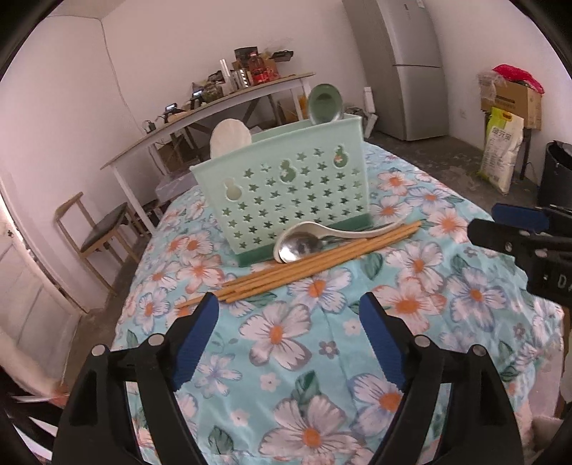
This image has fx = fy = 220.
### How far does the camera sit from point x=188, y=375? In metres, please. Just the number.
0.068

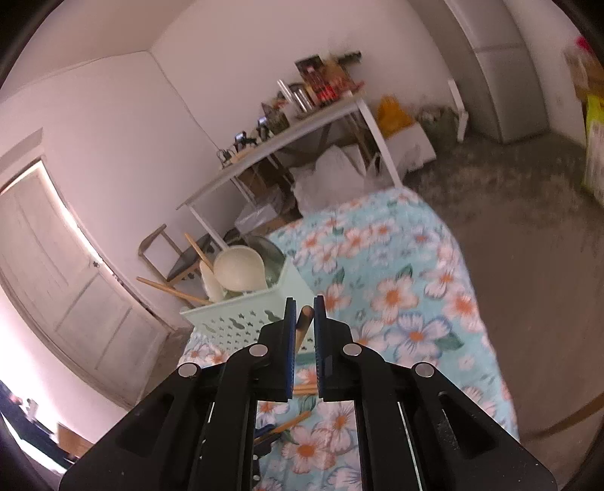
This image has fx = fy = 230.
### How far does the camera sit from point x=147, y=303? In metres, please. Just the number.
1.453

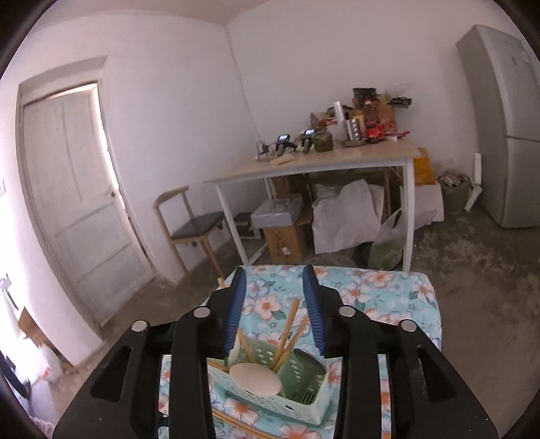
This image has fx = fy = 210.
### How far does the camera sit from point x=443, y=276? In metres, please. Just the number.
0.876

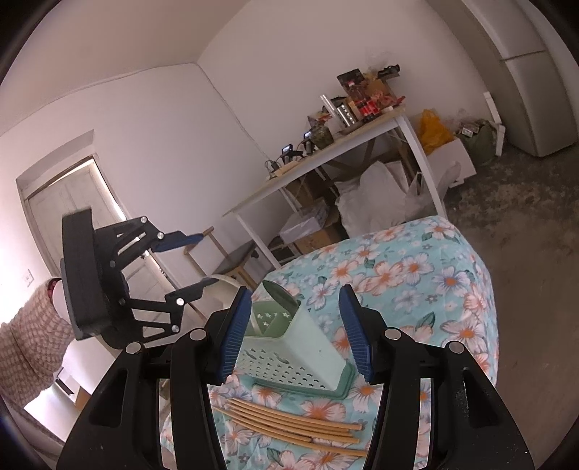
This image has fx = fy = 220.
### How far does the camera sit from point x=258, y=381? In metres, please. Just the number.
0.315

